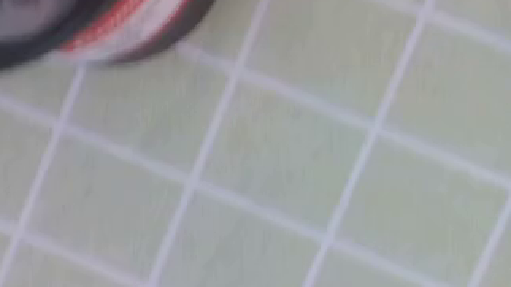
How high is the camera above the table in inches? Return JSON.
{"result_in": 11.8}
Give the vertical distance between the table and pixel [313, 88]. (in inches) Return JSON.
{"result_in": 0.0}
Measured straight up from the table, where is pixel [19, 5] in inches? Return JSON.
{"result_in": 3.3}
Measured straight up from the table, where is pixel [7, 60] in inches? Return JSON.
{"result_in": 3.4}
